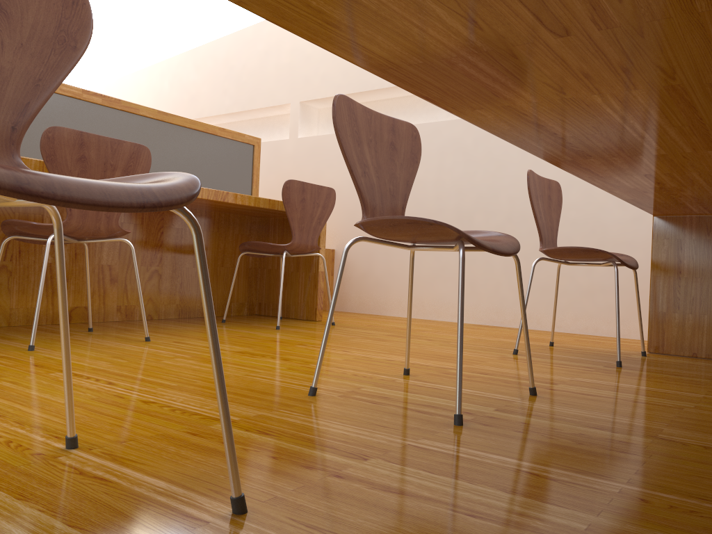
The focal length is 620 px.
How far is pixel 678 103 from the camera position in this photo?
3.07 feet

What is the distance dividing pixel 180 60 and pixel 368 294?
2.75m

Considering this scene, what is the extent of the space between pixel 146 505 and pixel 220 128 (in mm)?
2847

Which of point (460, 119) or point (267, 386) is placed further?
point (460, 119)

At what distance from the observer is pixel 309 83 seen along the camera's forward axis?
4.36 m

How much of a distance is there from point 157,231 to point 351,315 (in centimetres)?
135

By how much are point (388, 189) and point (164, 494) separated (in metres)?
0.98

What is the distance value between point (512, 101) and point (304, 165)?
3.49m

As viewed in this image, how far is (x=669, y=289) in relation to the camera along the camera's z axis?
8.08ft

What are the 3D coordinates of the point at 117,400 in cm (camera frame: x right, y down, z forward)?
(-48, 27, 125)

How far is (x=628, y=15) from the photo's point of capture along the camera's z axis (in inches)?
24.9

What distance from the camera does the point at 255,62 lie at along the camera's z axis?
15.4ft

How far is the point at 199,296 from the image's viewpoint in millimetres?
3206

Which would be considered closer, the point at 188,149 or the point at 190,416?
the point at 190,416

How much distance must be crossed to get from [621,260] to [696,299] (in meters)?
0.51

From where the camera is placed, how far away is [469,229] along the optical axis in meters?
3.61

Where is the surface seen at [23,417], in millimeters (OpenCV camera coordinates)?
(-585, 265, 1085)

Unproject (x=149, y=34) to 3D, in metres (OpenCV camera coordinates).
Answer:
(-1.90, -2.14, 5.67)

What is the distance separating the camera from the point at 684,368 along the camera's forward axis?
208 cm

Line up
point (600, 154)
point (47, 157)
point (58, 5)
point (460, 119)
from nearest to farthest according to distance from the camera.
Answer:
point (58, 5), point (600, 154), point (47, 157), point (460, 119)

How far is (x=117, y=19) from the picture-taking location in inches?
235

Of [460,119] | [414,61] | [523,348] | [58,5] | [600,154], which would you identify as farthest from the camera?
[460,119]
